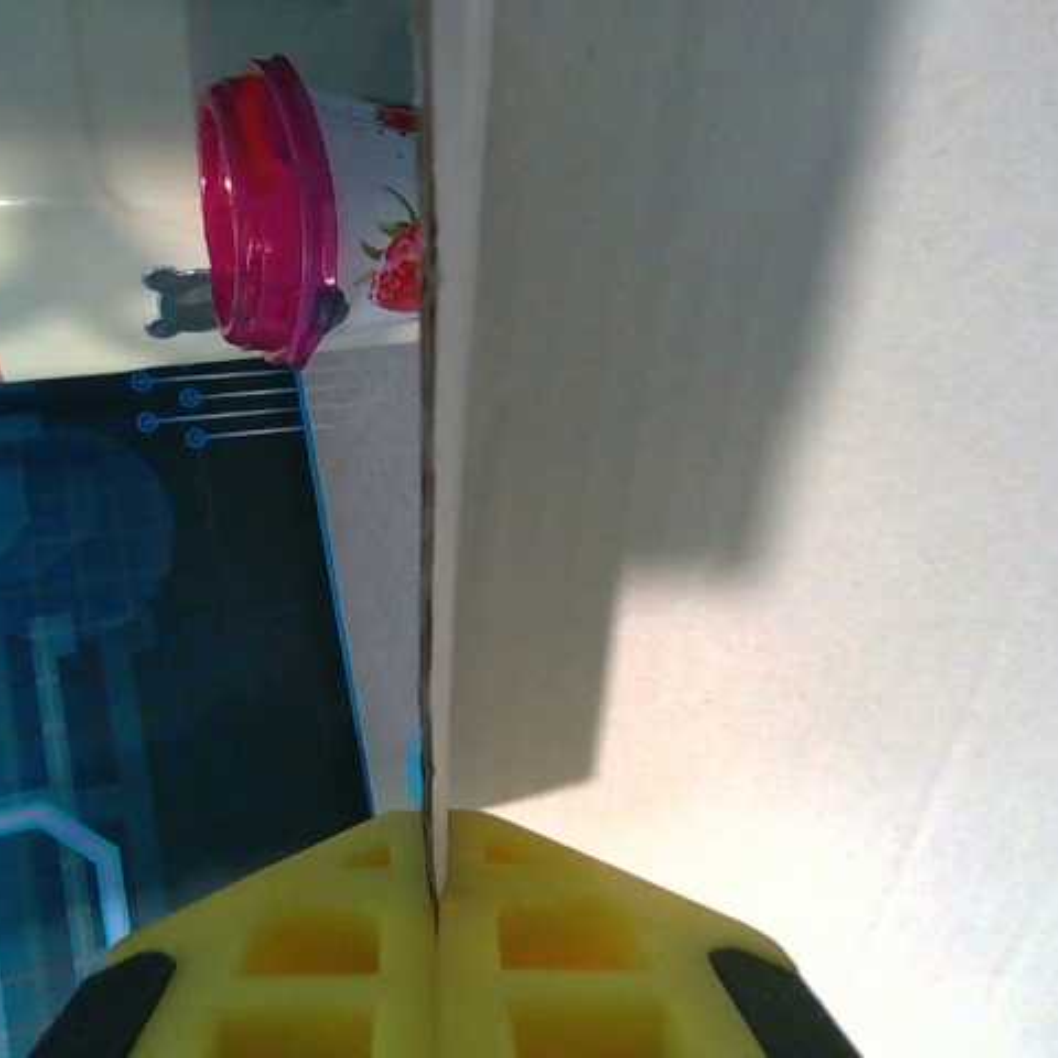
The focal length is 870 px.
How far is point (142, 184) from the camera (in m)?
0.303
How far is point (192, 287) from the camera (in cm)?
34.1
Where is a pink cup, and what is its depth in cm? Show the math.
Position in the image: (307, 177)
Edge pixels: (304, 89), (319, 345)
Span in pixels = √((319 − 304)² + (345 − 89)²) = 256 px
Actual span ≈ 7.3 cm
Distance from the camera = focal length × actual span / span in pixels = 870 × 7.3 / 256 = 24.8 cm
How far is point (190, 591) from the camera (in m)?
0.734
